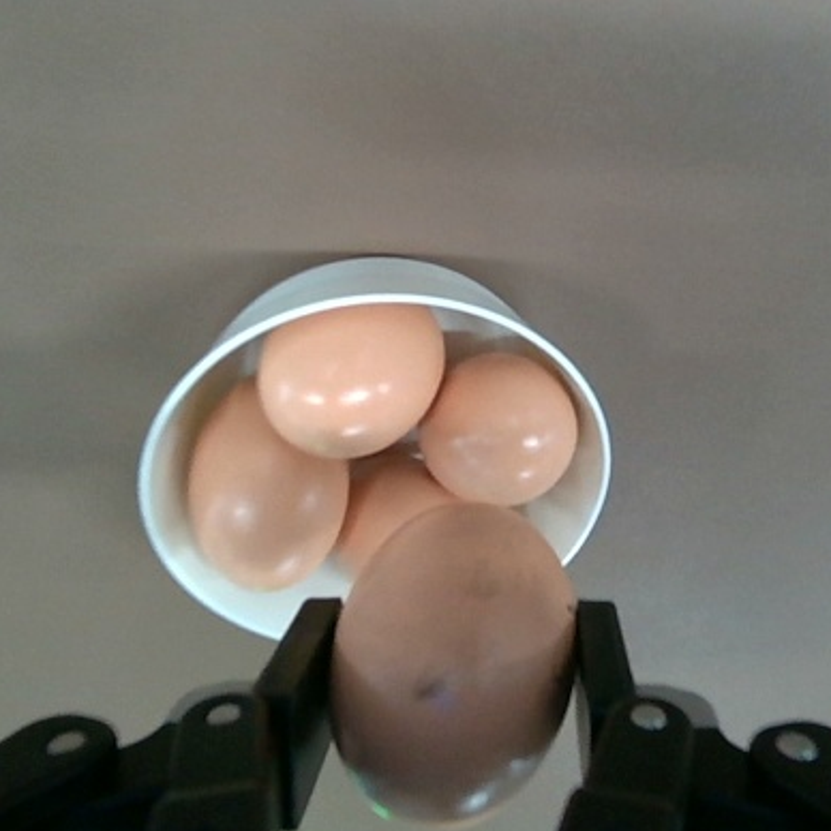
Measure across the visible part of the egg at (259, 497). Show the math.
Real span: about 4.3 cm
Edges: (197, 440), (324, 556)
Span in pixels = sqrt((324 - 197)^2 + (556 - 440)^2) = 172 px
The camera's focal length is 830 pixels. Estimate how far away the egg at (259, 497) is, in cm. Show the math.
Distance = focal length * real span / span in pixels = 830 * 4.3 / 172 = 20.8 cm
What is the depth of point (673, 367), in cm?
26.4
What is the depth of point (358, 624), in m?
0.134
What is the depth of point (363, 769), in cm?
12.7
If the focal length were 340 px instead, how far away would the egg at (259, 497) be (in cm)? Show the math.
Distance = focal length * real span / span in pixels = 340 * 4.3 / 172 = 8.5 cm
